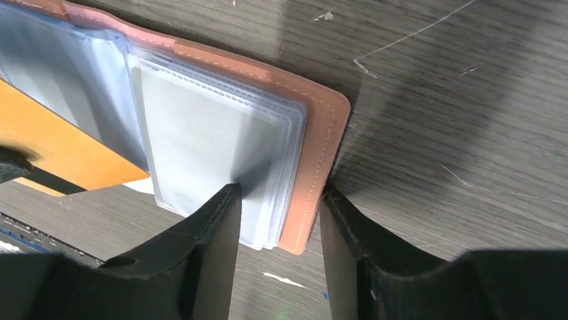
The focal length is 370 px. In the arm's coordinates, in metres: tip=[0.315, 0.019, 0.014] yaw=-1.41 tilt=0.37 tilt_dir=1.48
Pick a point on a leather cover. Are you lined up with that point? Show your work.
Leather cover: pixel (327, 103)
Spot straight below the gripper: (278, 192)
Offset right in the image ~ 0.017 m
Offset up in the image ~ 0.050 m
Image right, in the arm's axes = (cos(yaw), sin(yaw)) = (cos(-1.41), sin(-1.41)) = (0.160, -0.987)
Image up, in the arm's axes = (-sin(yaw), cos(yaw)) = (0.987, 0.160)
Move = offset right * image right + offset up * image up = 0.017 * (0.160, -0.987) + 0.050 * (0.987, 0.160) = (0.052, -0.009) m
New position = tip + move = (0.315, 0.019) + (0.052, -0.009) = (0.367, 0.010) m
Length of the move = sqrt(0.052**2 + (-0.009)**2) = 0.053 m
Lined up (within 0.02 m)? 0.053 >= 0.02, so no
